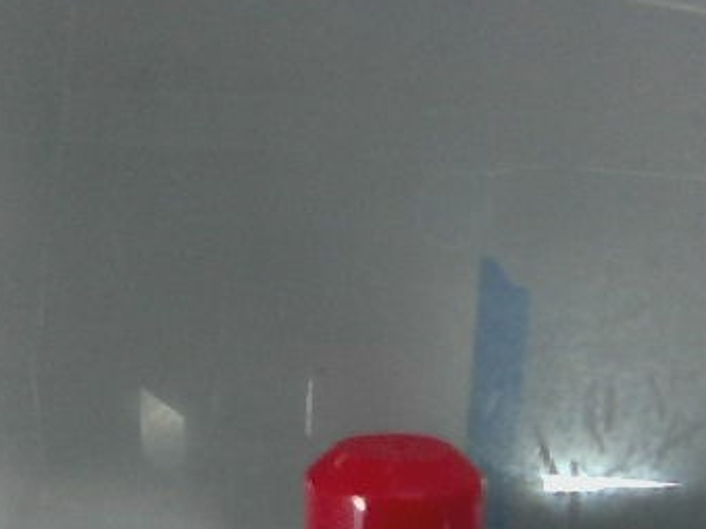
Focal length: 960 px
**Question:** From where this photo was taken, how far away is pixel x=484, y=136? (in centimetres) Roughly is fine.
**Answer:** The z-distance from the camera to pixel x=484, y=136 is 21 cm.

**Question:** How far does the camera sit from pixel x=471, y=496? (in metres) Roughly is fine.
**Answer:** The range from the camera to pixel x=471, y=496 is 0.14 m.

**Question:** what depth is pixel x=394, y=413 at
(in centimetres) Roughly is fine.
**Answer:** The camera sees pixel x=394, y=413 at a depth of 21 cm.

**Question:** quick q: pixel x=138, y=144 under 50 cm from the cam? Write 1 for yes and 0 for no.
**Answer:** 1

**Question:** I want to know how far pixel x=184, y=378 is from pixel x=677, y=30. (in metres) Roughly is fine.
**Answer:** The direct distance between pixel x=184, y=378 and pixel x=677, y=30 works out to 0.13 m.

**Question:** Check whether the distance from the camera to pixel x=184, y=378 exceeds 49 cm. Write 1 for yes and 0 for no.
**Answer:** 0

